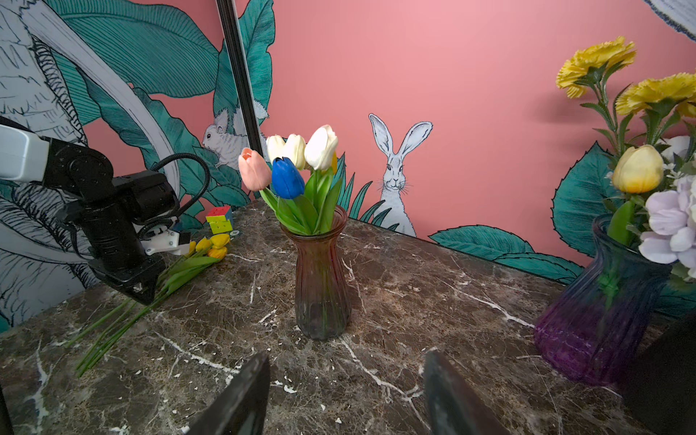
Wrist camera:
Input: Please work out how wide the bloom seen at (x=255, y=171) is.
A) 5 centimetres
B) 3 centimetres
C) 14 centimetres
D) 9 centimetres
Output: B
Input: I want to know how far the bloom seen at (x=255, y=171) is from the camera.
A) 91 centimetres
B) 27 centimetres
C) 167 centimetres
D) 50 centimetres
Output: B
